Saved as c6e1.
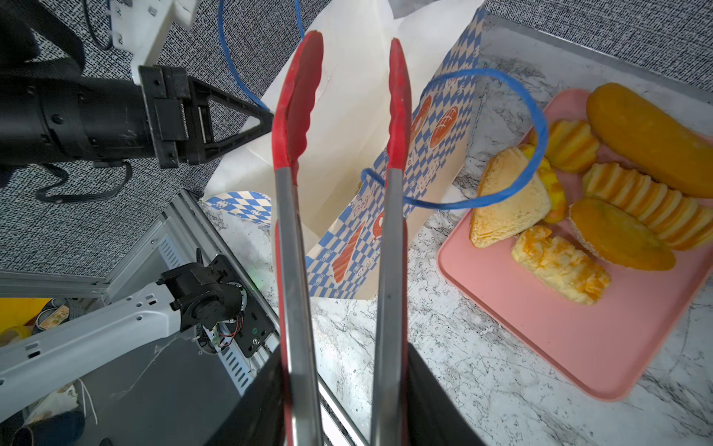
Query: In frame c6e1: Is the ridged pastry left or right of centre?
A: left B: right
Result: B
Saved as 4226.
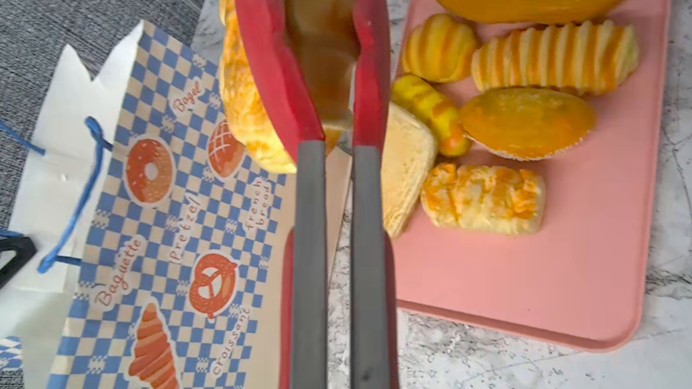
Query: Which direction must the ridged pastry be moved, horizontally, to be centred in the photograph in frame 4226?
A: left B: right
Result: A
